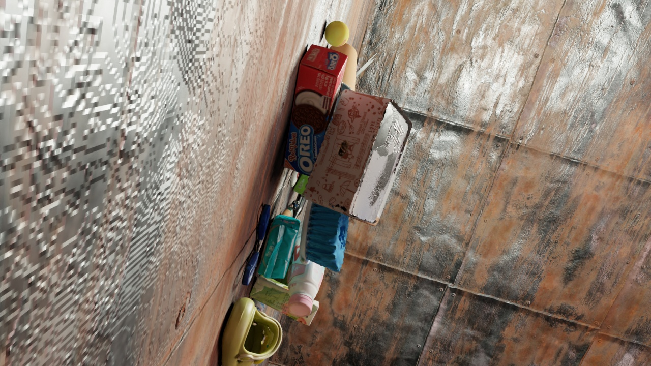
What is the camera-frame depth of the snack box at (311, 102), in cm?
69.2
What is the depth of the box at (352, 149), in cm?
75.9
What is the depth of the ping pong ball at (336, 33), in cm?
76.2
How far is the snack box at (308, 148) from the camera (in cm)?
112.2
